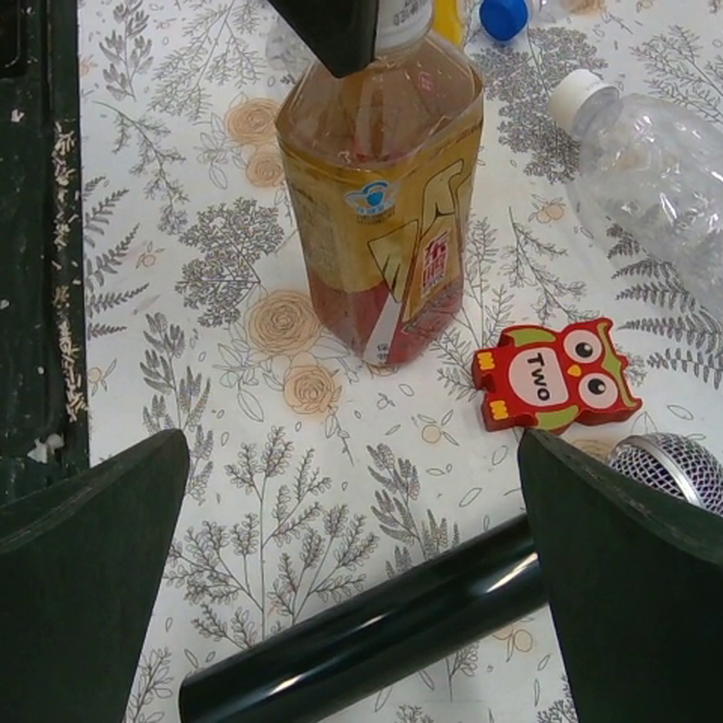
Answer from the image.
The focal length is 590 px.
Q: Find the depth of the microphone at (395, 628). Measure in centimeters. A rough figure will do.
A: 22 cm or so.
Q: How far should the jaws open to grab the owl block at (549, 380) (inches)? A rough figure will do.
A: 3 in
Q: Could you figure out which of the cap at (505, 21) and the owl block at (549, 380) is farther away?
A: The cap.
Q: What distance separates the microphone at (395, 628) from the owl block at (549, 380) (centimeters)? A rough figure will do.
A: approx 13 cm
